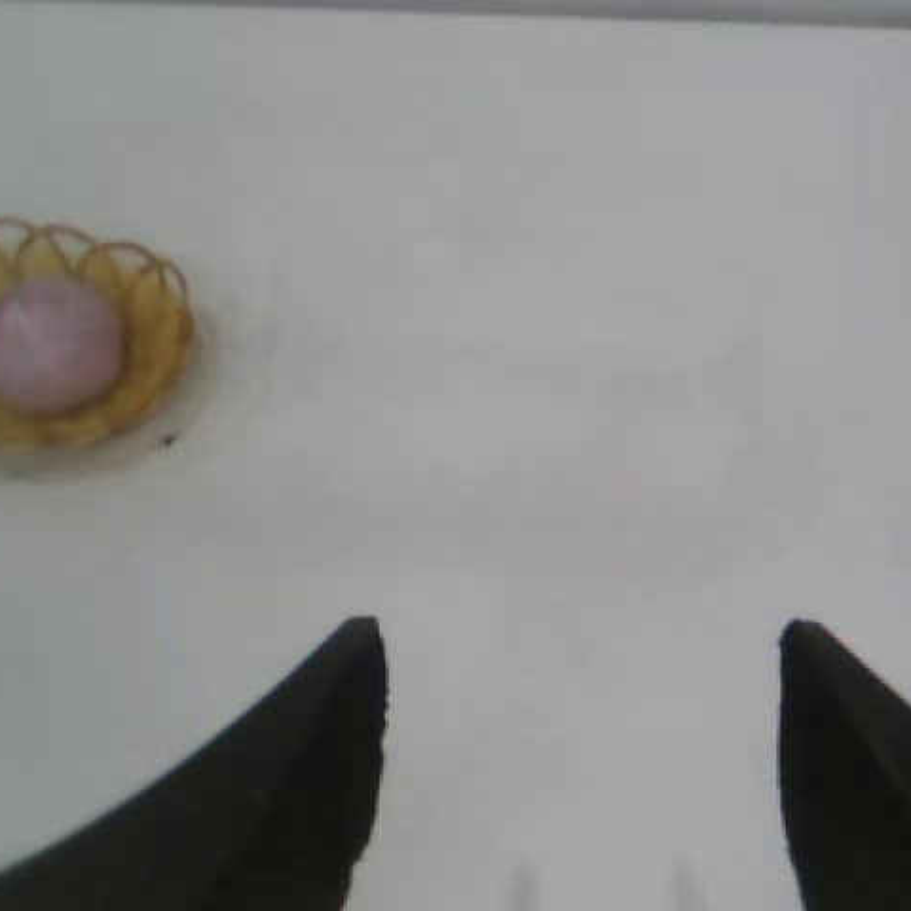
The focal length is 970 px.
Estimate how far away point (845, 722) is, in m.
0.097
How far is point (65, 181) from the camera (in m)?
0.558
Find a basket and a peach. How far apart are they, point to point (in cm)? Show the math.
Basket: at (156, 352), depth ≈ 46.6 cm
Peach: at (48, 346), depth ≈ 43.6 cm
Gap in the image plane ≈ 3.4 cm
Depth gap = 46.6 − 43.6 = 3.0 cm
Distance = √(gap in the image plane² + depth gap²) = √(3.4² + 3.0²) = 4.5 cm
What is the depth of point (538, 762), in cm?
38.8
